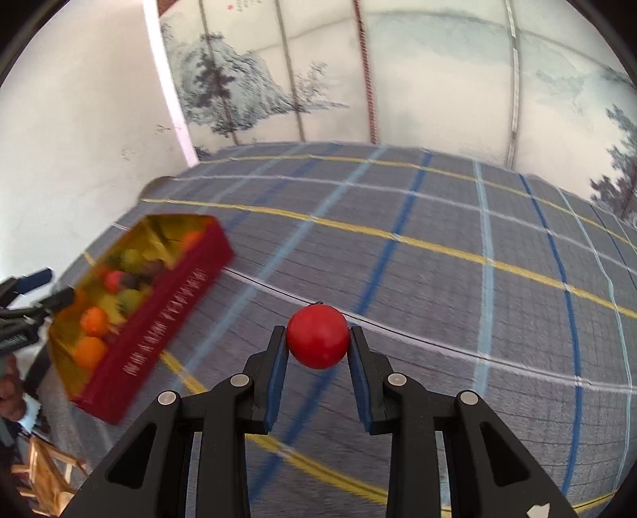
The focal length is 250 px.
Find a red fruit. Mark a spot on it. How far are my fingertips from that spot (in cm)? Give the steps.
Where the fingertips would meet: at (319, 338), depth ~ 12.9 cm
Red fruit: at (317, 333), depth ~ 10.8 cm
Ahead = object depth - fingertip depth = 10.8 - 12.9 = -2.1 cm
Right of the fingertips ~ -0.1 cm
Down from the fingertips ~ -0.8 cm
Straight-line distance = sqrt(ahead**2 + right**2 + down**2) = sqrt((-2.1)**2 + (-0.1)**2 + (-0.8)**2) = 2.2 cm
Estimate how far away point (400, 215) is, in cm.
27.7
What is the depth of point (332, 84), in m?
0.765
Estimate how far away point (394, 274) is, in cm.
21.3
